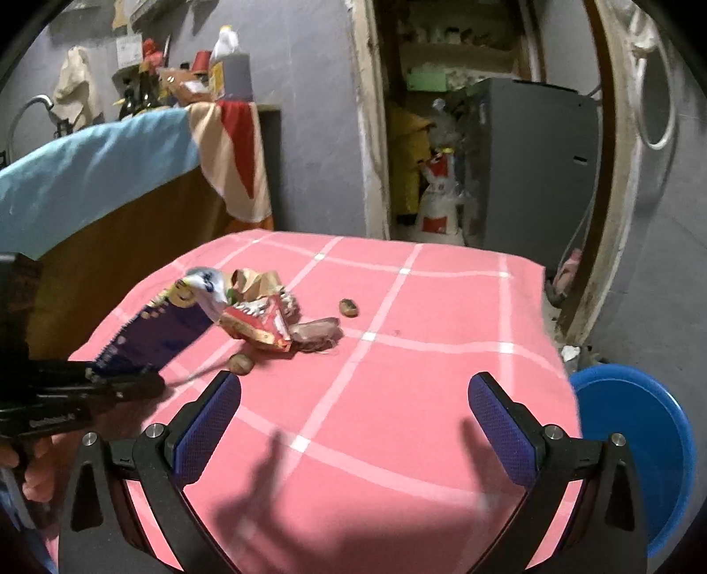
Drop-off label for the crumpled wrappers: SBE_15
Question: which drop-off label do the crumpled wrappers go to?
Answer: The crumpled wrappers go to SBE_15.

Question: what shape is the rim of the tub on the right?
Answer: It's round.

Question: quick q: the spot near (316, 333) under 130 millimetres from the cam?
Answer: Nope

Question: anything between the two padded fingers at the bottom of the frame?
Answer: No, those two fingers are open and not holding anything.

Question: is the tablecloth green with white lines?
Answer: The lines are white, but the cloth itself is pink, not green.

